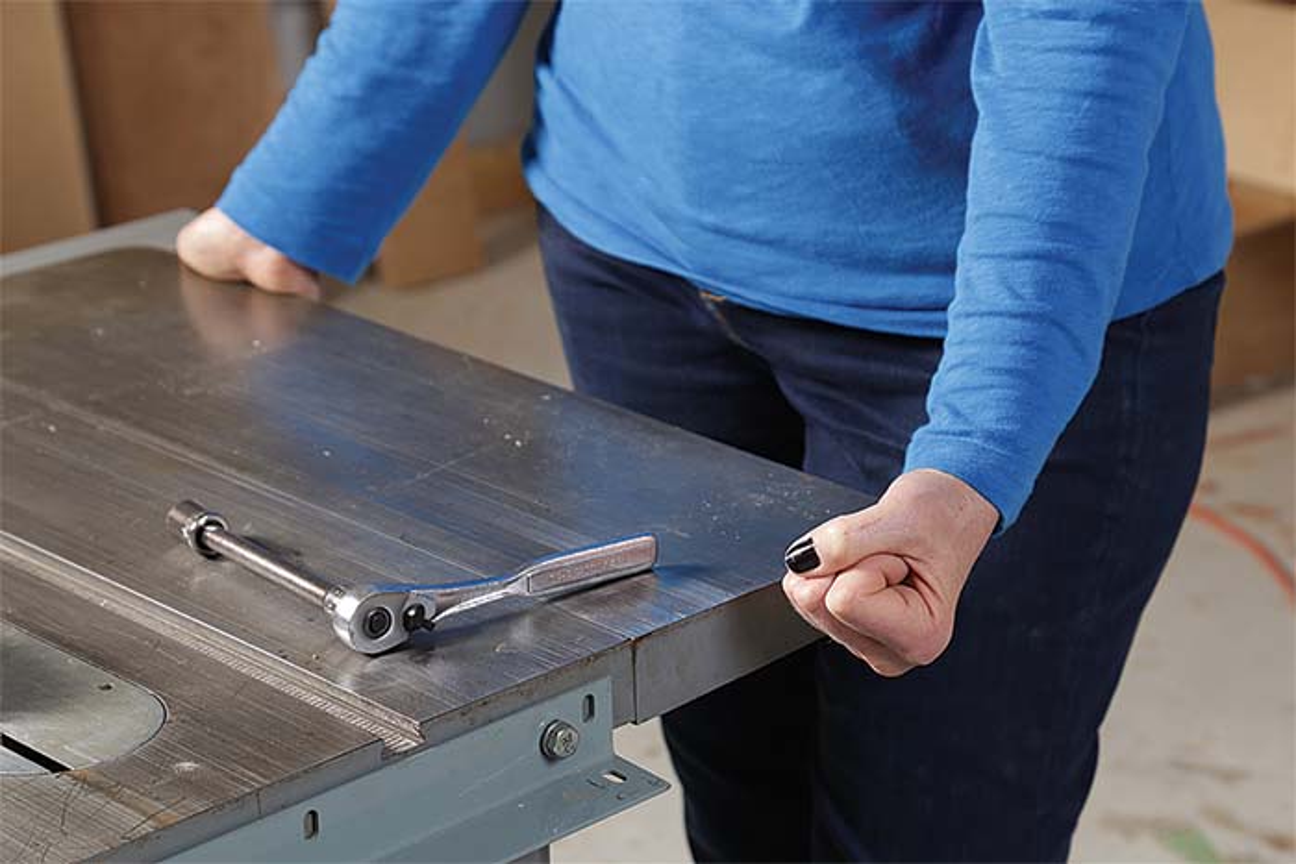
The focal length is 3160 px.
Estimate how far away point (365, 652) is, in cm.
160.9
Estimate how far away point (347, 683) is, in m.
1.58
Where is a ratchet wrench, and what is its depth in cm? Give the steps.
Pixel: (411, 602)
Edge pixels: (186, 543), (648, 568)
Size in pixels = sqrt((648 - 186)^2 + (568 - 543)^2) = 463 px
Physical size ≈ 24.2 cm
Distance from the camera = focal length * physical size / size in pixels = 3160 * 24.2 / 463 = 165.2 cm
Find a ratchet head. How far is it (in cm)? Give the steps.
Pixel: (378, 617)
Edge pixels: (334, 617), (436, 613)
Size in pixels = sqrt((436 - 334)^2 + (617 - 613)^2) = 102 px
Physical size ≈ 5.2 cm
Distance from the camera = focal length * physical size / size in pixels = 3160 * 5.2 / 102 = 161.1 cm
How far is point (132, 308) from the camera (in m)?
2.11
